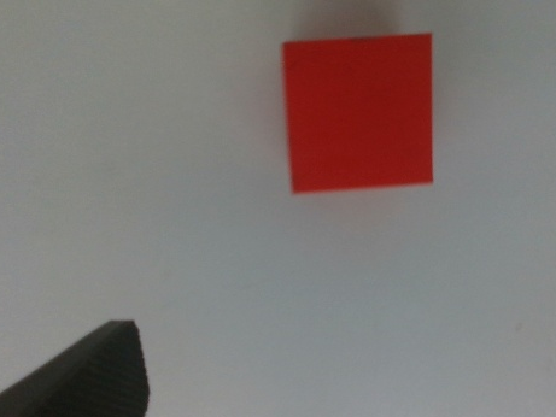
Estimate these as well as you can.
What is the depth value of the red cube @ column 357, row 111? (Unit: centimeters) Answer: The depth is 17.9cm.
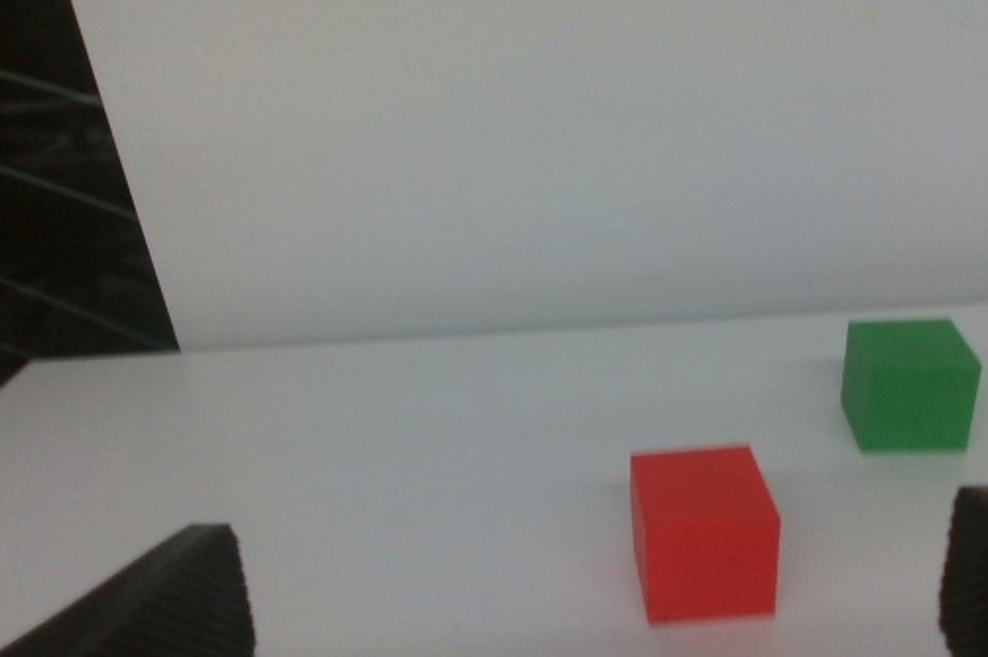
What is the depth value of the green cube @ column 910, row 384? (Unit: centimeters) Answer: The depth is 43.1cm.
